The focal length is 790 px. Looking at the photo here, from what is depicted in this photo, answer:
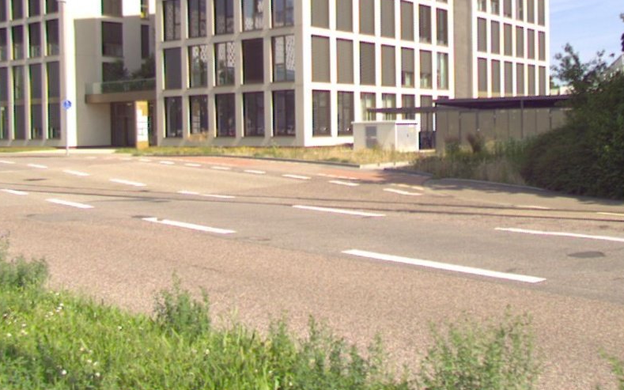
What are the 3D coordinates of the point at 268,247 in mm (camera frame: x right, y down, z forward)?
(-581, 678, 10704)

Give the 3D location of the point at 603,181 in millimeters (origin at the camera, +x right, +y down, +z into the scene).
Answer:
(7042, -326, 18866)

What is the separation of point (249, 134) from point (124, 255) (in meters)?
44.2

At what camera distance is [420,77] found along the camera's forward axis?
62.3 m

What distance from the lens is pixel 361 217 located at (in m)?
14.7

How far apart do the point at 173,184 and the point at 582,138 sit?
1235cm

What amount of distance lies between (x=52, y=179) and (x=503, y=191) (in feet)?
56.8

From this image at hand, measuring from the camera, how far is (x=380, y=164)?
3107 centimetres

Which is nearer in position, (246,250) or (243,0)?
(246,250)

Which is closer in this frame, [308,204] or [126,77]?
[308,204]

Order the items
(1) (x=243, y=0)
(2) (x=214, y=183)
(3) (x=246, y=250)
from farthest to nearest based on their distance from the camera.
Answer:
(1) (x=243, y=0), (2) (x=214, y=183), (3) (x=246, y=250)

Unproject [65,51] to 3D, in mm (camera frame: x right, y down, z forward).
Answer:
(-20814, -11763, 66443)

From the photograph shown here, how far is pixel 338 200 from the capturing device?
1883cm

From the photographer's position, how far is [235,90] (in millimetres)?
54032

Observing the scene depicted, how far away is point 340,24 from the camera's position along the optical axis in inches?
2104

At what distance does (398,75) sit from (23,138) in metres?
34.5

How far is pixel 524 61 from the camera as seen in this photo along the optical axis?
7688 centimetres

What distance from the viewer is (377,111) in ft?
163

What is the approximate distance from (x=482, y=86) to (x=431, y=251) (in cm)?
6273

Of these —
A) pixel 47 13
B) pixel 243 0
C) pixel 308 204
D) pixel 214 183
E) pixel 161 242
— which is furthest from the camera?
pixel 47 13

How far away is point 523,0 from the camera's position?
76542 mm

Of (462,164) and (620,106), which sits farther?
(462,164)

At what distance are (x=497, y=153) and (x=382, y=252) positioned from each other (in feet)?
60.8
